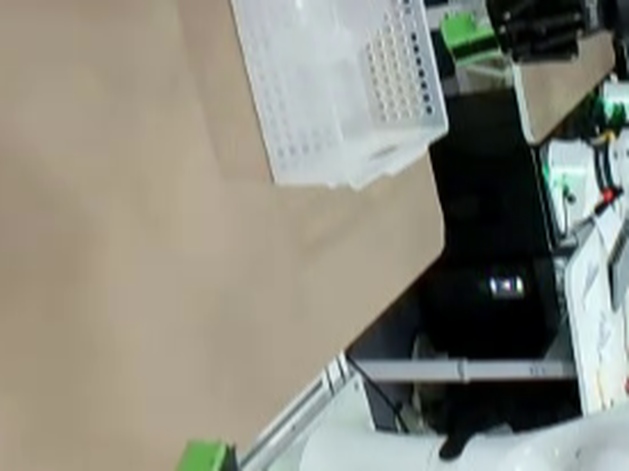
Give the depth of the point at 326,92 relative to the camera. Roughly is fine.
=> 69cm
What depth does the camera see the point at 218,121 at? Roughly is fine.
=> 60cm
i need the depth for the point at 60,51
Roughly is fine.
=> 47cm
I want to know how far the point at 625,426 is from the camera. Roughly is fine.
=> 75cm
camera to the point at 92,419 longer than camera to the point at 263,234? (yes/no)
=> no
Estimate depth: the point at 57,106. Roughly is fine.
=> 46cm
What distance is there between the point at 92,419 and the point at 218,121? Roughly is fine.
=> 23cm
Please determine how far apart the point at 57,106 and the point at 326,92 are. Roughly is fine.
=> 28cm
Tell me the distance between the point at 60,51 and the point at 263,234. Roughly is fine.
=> 23cm
